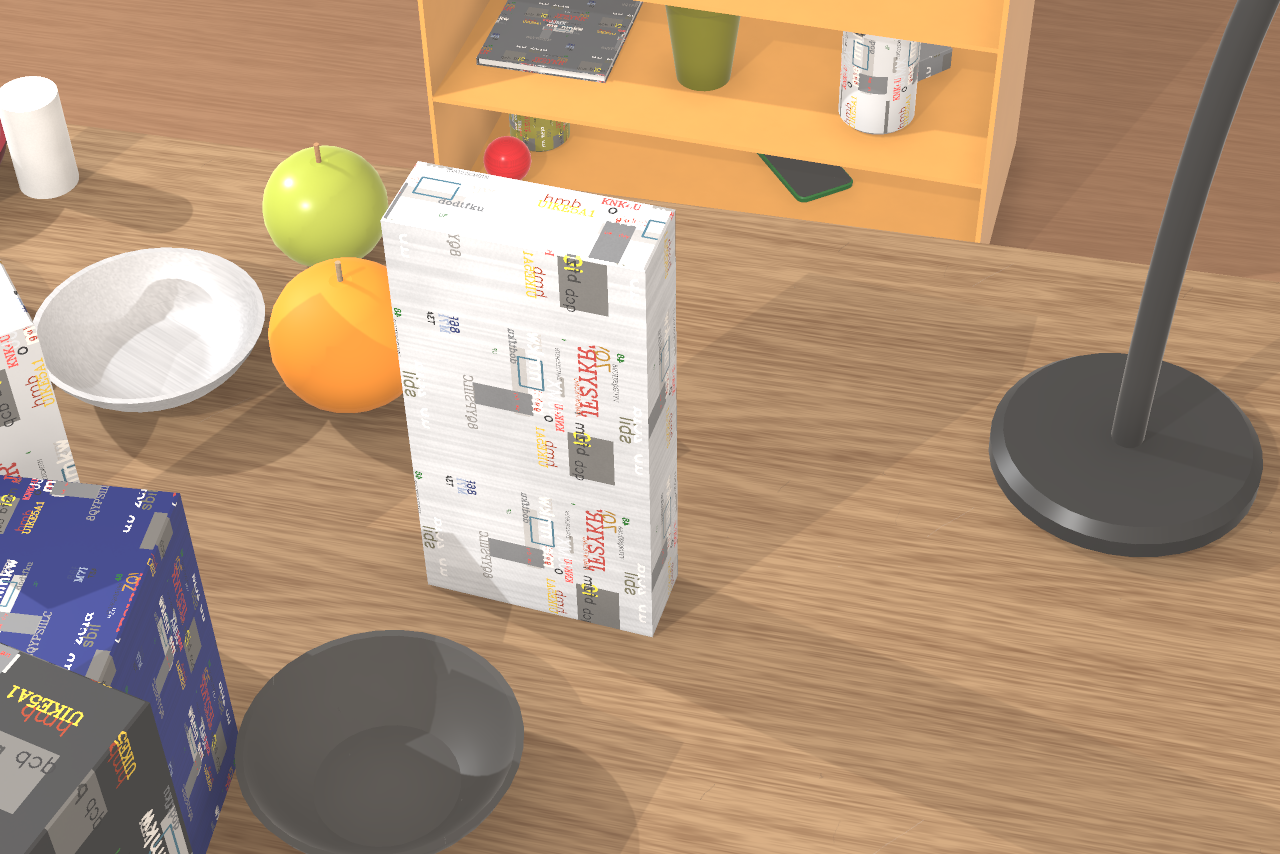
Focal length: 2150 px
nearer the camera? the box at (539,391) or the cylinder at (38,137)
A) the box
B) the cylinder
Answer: A
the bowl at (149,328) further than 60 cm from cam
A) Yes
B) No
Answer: A
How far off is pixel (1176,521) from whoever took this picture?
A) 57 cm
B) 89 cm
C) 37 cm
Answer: B
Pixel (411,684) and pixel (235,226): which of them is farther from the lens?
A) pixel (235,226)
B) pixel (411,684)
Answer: A
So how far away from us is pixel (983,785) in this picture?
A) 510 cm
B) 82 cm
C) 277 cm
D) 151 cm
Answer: B
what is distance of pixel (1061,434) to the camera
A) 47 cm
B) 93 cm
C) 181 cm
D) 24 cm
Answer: B
